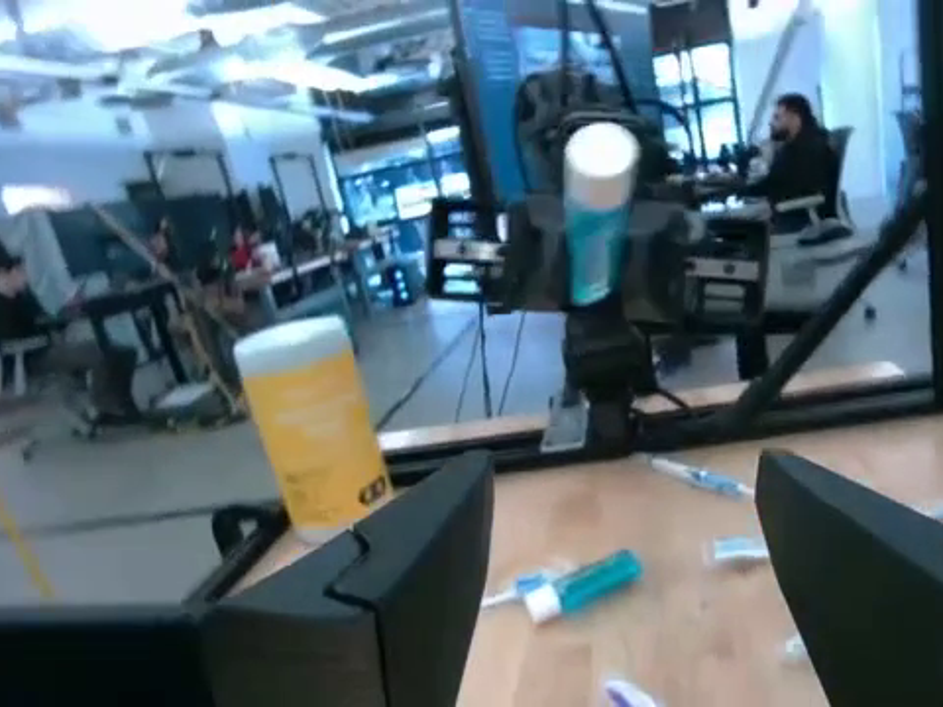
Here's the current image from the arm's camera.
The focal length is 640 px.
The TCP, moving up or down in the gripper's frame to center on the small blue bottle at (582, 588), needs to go 10 in down.
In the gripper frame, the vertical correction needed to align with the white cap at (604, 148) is 2 in up.
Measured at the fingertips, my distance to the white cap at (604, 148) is 5 in.
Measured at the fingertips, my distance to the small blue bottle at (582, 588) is 15 in.
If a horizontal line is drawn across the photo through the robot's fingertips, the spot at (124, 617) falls below it.
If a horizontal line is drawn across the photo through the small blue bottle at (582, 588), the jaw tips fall above it.
